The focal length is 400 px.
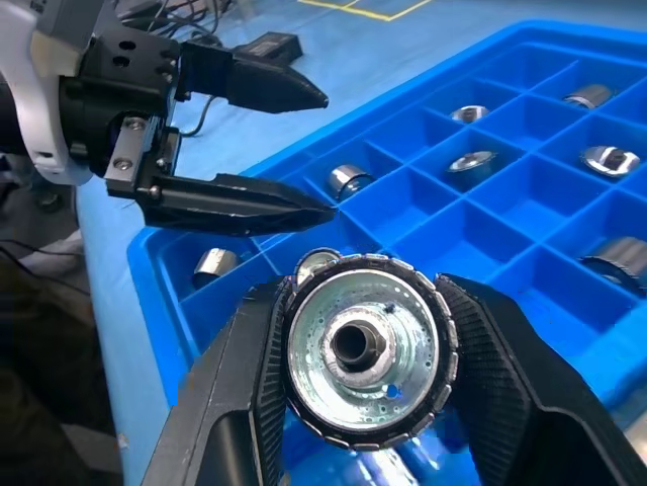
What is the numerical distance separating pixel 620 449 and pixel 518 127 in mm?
273

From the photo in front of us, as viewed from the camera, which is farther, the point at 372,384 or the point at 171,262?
the point at 171,262

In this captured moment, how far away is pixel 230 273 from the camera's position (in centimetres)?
23.1

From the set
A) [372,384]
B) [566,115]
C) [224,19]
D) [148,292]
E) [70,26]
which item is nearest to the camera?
[372,384]

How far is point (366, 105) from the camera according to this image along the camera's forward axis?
0.291 metres

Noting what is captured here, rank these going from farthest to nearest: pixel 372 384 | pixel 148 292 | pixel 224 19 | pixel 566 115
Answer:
pixel 224 19 > pixel 566 115 > pixel 148 292 > pixel 372 384

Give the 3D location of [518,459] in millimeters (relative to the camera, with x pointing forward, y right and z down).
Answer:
(62, 32, 34)

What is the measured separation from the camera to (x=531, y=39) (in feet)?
0.993

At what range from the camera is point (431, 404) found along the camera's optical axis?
0.250ft

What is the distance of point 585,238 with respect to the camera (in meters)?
0.209

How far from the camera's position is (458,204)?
0.733ft

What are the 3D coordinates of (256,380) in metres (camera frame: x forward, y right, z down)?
(0.063, -0.009, 0.022)

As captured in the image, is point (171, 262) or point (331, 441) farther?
point (171, 262)

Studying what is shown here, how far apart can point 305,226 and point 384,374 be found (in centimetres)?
9.7

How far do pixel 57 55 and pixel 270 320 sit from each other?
0.121m

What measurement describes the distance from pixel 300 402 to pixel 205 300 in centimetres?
16.2

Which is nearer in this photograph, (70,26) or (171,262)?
(70,26)

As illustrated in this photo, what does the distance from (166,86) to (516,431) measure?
6.15 inches

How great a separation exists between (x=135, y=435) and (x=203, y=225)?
0.152 m

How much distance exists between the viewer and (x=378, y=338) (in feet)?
0.258

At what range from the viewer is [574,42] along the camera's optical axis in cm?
27.9

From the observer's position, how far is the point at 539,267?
19.9 cm

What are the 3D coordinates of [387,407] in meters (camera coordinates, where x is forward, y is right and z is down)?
(0.078, 0.014, 0.033)
